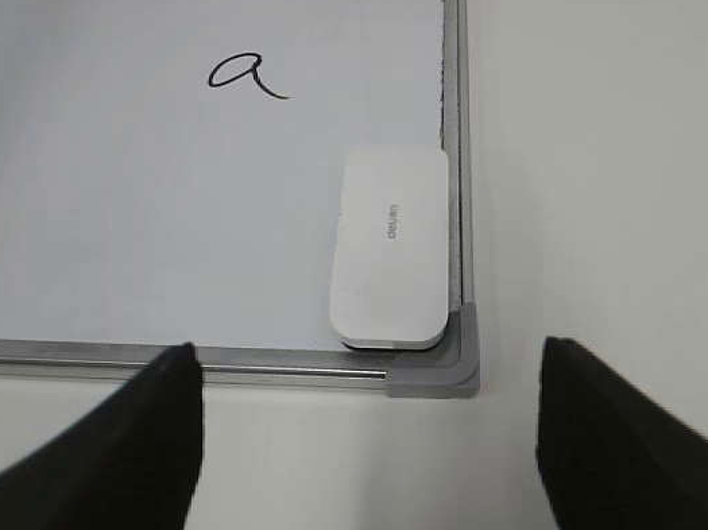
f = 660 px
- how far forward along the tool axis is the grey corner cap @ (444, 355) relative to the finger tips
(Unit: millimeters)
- 179 millimeters.
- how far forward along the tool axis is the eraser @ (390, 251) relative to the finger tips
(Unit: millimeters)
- 223 millimeters.
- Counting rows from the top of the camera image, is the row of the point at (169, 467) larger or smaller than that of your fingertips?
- Larger.
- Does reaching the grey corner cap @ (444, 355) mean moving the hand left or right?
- Right.
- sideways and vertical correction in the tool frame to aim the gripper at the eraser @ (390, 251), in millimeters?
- Right 16 millimeters / down 75 millimeters.
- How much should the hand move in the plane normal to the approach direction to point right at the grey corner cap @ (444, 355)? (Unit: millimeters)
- Right 41 millimeters / down 112 millimeters.
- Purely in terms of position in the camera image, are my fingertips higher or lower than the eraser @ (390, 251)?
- Lower.
